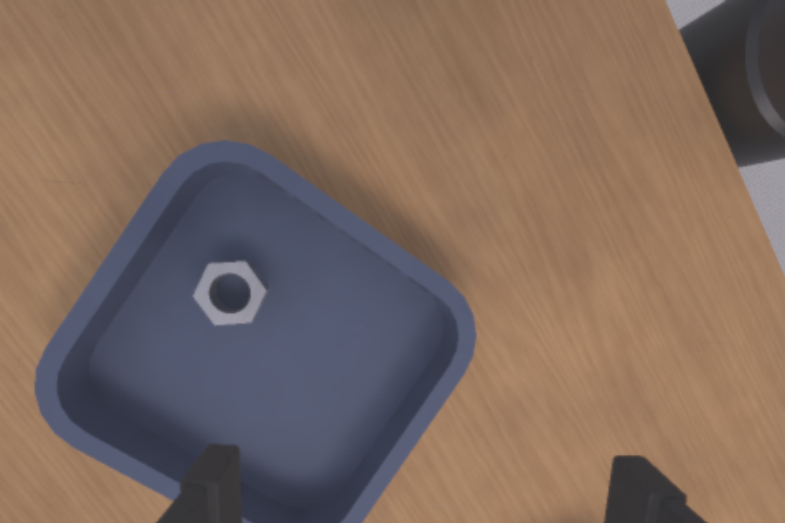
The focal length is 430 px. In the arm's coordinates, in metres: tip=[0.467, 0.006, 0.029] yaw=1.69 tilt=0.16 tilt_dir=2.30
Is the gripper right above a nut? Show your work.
Nut: pixel (215, 304)
Spot straight below the gripper: (381, 392)
Offset right in the picture ≈ -0.074 m
Offset up in the picture ≈ 0.042 m
Picture right, in the arm's axes = (cos(yaw), sin(yaw)) = (cos(1.69), sin(1.69)) = (-0.119, 0.993)
Picture up, in the arm's axes = (-sin(yaw), cos(yaw)) = (-0.993, -0.119)
Move = offset right × picture right + offset up × picture up = -0.074 × (-0.119, 0.993) + 0.042 × (-0.993, -0.119) = (-0.033, -0.078) m
Goal = tip + move = (0.467, 0.006) + (-0.033, -0.078) = (0.434, -0.072) m
Length of the move = √((-0.033)² + (-0.078)²) = 0.085 m
Lined up (within 0.02 m)? 0.085 ≥ 0.02, so no
